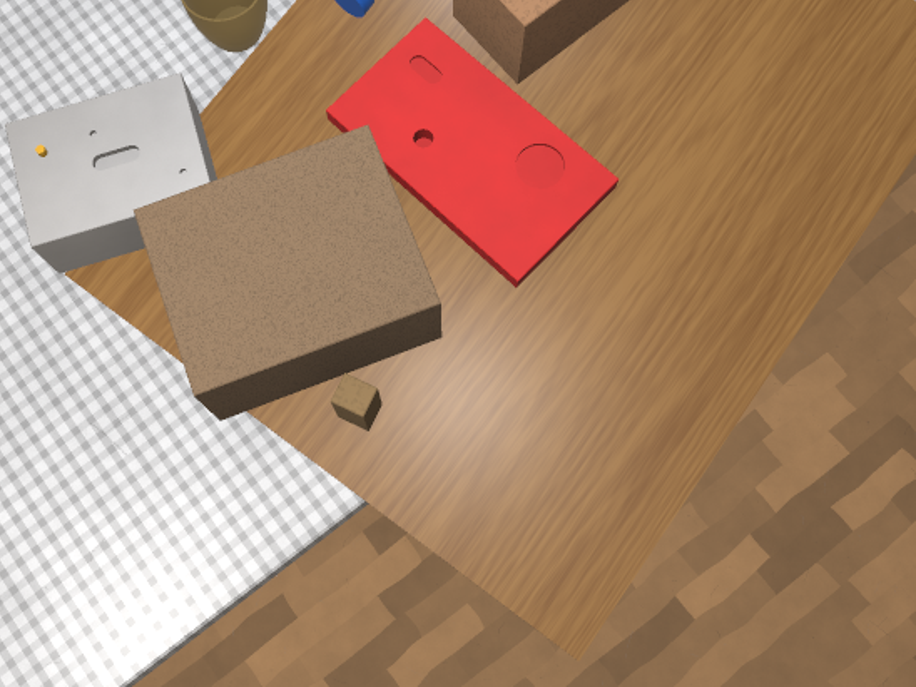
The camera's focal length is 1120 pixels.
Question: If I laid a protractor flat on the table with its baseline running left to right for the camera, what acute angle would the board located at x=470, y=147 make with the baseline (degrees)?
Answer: 44

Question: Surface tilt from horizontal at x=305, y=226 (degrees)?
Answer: 0

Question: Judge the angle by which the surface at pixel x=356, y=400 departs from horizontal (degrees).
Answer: 1

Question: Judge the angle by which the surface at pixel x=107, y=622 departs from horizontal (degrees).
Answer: 0

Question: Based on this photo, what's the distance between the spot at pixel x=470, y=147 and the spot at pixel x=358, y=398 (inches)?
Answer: 8.0

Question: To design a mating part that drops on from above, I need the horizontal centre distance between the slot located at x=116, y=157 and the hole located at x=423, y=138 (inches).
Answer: 8.2

